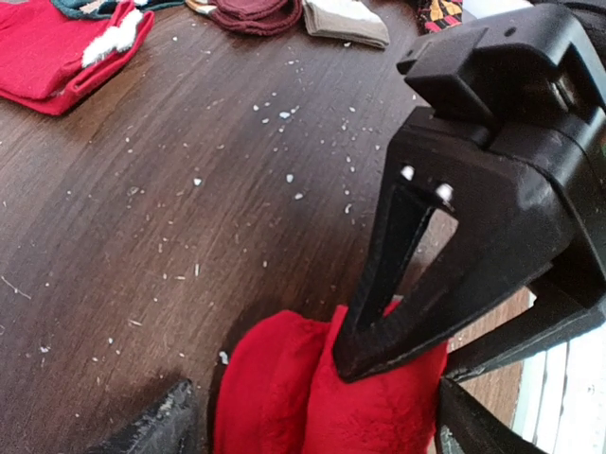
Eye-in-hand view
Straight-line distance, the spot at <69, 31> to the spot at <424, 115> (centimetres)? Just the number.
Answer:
19.7
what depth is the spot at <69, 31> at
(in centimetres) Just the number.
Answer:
12.2
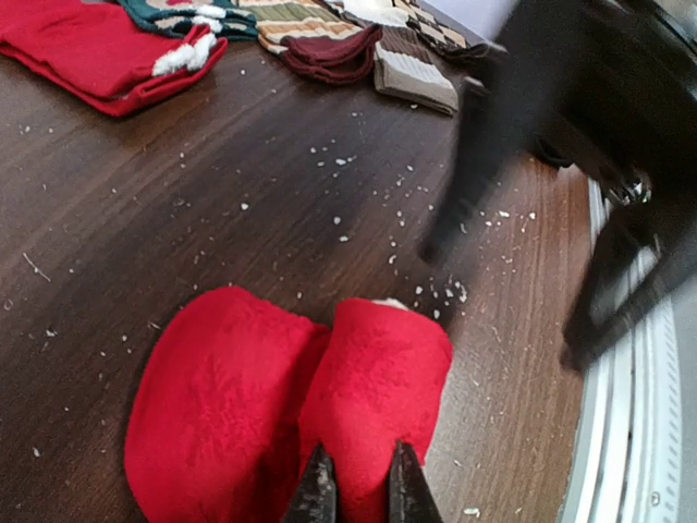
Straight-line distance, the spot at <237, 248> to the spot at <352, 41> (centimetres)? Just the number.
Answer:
18.2
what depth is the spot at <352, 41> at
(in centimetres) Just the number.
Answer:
22.4
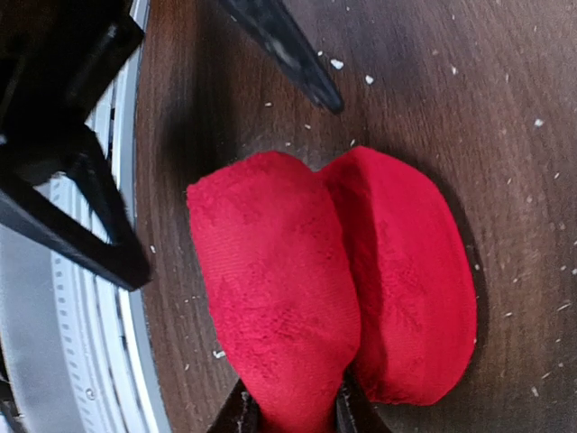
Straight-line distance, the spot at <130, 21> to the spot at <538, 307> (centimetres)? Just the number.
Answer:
17.4
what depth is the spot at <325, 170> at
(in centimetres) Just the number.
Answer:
9.2
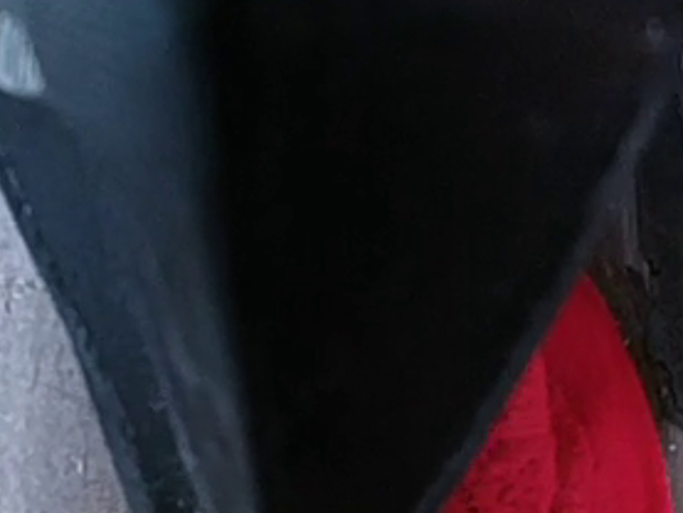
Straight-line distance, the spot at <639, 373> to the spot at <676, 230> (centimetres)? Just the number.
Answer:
2.5
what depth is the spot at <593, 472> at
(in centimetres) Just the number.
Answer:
10.7
